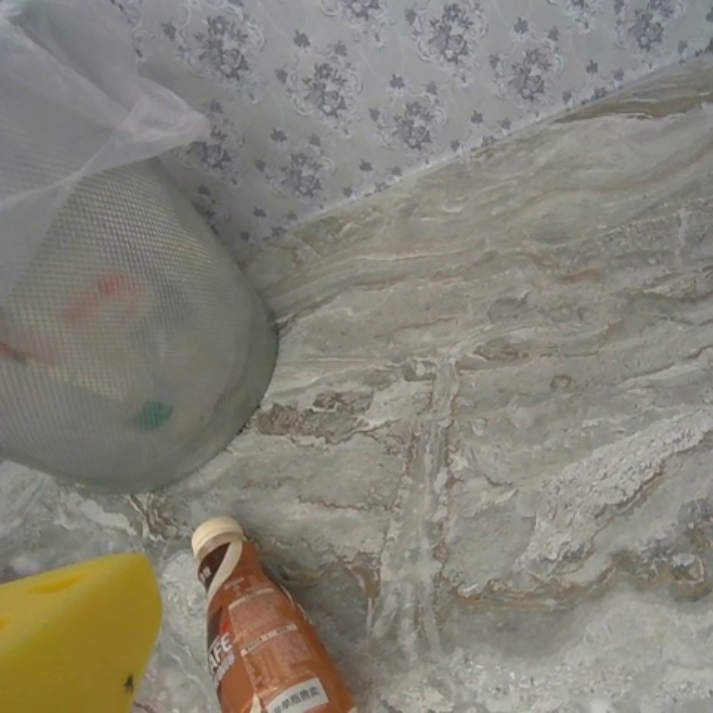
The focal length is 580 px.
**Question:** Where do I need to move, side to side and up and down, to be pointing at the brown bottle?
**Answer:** Left 0.087 m, down 0.193 m.

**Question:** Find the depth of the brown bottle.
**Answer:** Around 0.294 m.

